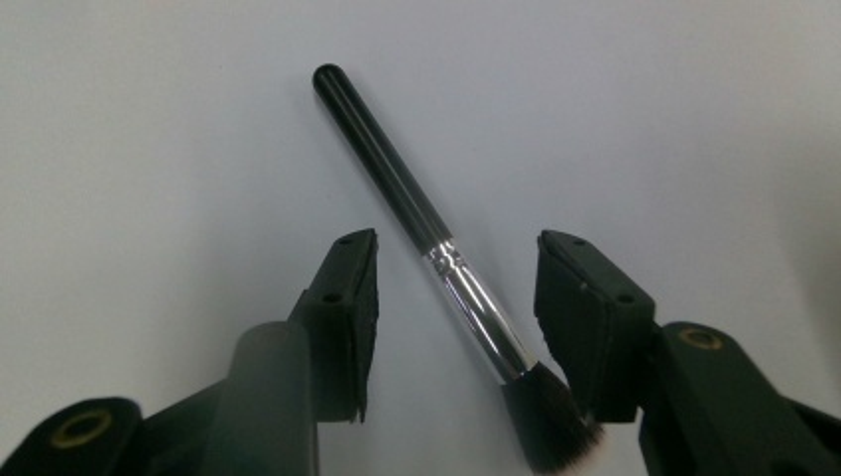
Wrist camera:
Query: What's the depth to the brush located at <556, 433>? Report lengths in cm.
Result: About 12.0 centimeters
Query: Estimate the silver ferrule located at <512, 361>'s real width, not how big it looks in the image. Report lengths in cm.
Result: About 1.1 centimeters
Query: Need the silver ferrule located at <512, 361>'s length. Report lengths in cm.
Result: About 4.6 centimeters
